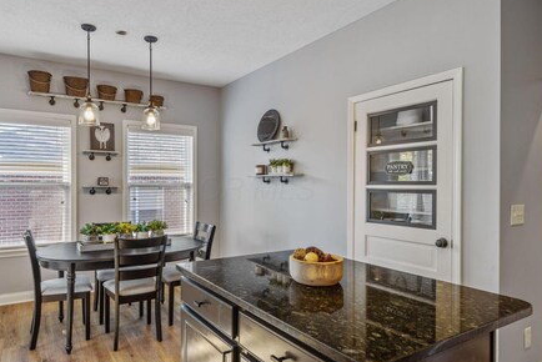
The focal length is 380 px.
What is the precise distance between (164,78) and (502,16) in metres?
3.82

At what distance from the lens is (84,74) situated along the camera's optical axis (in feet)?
14.6

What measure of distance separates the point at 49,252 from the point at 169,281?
1.13 meters

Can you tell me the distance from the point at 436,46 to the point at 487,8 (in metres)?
0.36

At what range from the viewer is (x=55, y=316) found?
12.2ft

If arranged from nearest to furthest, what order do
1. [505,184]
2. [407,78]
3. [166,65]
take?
[505,184], [407,78], [166,65]

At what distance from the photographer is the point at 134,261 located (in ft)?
10.1

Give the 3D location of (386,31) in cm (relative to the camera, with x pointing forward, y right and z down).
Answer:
(315, 91, -120)

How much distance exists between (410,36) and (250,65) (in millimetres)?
2092

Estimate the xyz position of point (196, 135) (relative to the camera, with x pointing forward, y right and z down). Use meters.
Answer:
(5.33, -1.09, -0.65)

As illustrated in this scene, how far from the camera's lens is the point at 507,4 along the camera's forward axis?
8.24 ft

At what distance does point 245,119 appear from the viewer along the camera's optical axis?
4.98 metres

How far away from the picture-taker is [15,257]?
399 centimetres

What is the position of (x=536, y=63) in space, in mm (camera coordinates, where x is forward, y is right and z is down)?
(2727, 1762, -789)

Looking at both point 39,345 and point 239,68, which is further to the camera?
point 239,68

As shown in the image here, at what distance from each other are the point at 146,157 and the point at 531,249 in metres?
4.15

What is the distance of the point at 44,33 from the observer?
339 cm

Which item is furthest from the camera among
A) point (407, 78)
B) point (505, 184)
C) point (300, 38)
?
point (300, 38)

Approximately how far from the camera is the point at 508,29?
2.53m

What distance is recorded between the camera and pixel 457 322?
1.32 metres

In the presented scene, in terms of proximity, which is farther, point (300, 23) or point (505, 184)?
point (300, 23)

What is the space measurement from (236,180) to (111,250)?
2.20 metres

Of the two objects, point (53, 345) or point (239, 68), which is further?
point (239, 68)
